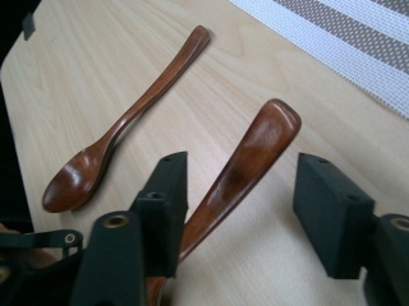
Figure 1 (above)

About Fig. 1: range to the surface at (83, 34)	29.7 centimeters
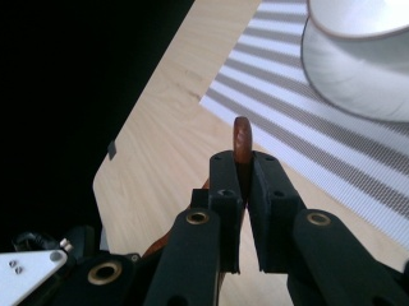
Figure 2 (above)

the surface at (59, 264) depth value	18.7 centimeters
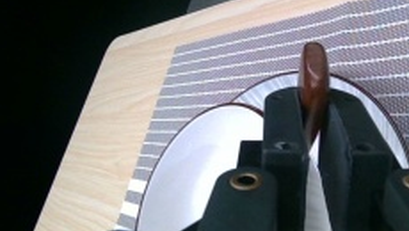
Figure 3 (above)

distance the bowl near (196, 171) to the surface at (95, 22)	103.7 centimeters
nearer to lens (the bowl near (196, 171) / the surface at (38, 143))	the bowl near (196, 171)
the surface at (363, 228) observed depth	7.2 centimeters
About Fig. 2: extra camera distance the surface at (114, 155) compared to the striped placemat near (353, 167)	33.4 centimeters
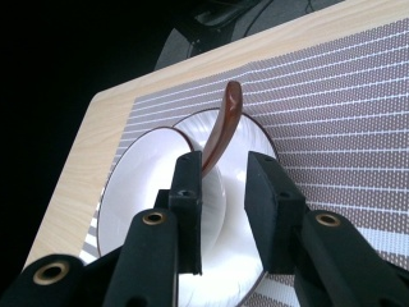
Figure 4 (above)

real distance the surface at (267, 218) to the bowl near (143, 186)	18.5 centimeters
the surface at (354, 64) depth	21.4 centimeters
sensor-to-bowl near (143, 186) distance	25.0 centimeters
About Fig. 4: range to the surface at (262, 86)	26.9 centimeters
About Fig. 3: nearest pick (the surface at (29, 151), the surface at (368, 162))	the surface at (368, 162)
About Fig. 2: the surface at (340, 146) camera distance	20.8 centimeters
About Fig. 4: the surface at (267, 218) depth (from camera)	8.1 centimeters
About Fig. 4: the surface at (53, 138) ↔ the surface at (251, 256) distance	103.1 centimeters
